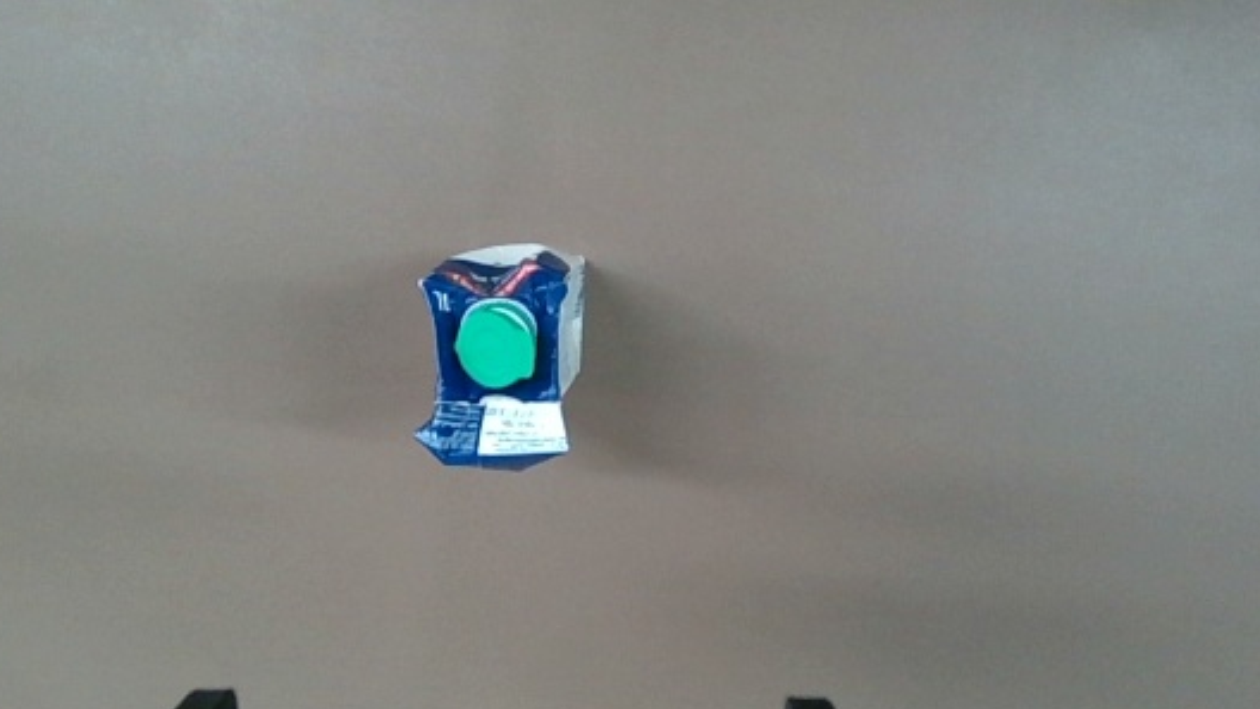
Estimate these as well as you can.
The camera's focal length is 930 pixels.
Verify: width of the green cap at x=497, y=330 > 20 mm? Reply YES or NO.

YES

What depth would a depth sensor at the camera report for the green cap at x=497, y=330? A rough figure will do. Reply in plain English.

Approximately 349 mm.

